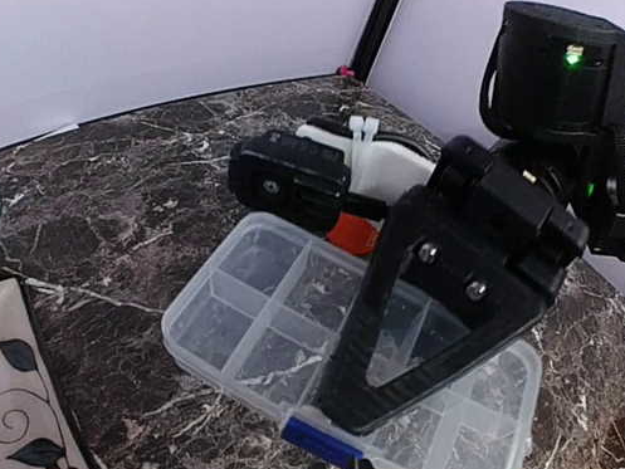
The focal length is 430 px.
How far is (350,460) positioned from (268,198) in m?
0.127

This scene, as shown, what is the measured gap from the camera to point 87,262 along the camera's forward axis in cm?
33.0

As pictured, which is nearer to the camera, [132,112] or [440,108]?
[132,112]

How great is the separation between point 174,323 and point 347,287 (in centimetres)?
6.4

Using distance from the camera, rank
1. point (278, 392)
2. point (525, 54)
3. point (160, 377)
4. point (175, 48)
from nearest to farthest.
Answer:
point (278, 392), point (525, 54), point (160, 377), point (175, 48)

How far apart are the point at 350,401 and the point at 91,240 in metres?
0.307

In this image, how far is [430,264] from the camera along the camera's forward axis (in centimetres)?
14.6

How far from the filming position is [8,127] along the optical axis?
406mm

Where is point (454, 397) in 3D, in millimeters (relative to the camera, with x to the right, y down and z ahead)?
(49, 57, 137)

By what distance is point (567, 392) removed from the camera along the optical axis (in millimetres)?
366

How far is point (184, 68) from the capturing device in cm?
54.5

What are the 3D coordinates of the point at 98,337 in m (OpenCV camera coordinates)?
(-0.159, 0.075, 0.288)

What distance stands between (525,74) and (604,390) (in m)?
0.397

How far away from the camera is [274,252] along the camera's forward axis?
164mm

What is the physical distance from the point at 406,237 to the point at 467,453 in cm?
7.8

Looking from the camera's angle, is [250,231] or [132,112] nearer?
[250,231]

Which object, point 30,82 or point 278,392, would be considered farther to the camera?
point 30,82

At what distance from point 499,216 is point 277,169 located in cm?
9.3

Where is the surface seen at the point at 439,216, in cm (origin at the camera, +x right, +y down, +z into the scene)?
(4.4, -0.6, 14.5)

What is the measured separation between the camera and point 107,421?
0.811 feet

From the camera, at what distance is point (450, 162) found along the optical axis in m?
0.150

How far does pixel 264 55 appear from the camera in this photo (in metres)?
0.631

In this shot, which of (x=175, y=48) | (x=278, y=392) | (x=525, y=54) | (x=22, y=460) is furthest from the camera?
(x=175, y=48)
